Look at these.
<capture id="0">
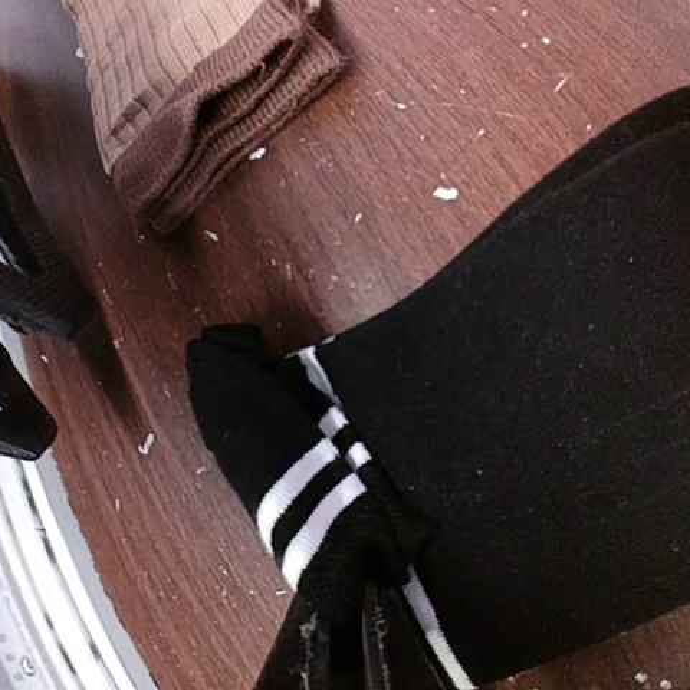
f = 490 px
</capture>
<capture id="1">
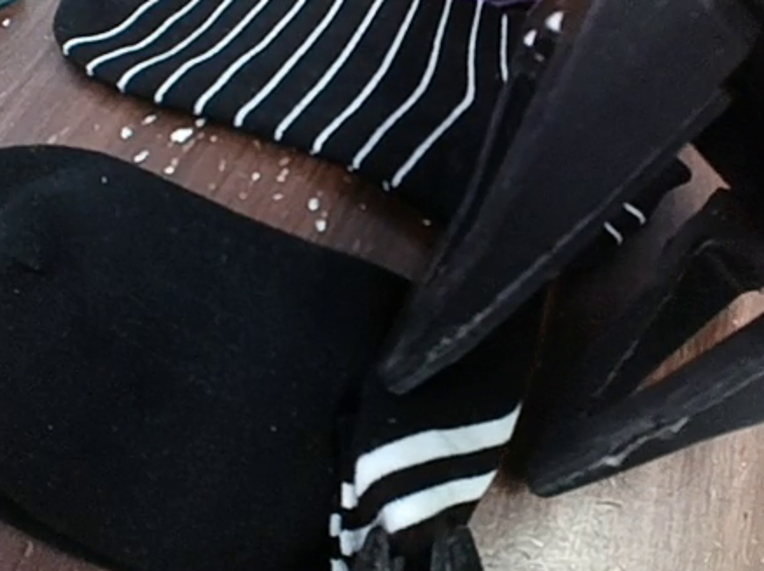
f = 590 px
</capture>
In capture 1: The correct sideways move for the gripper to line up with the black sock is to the left.
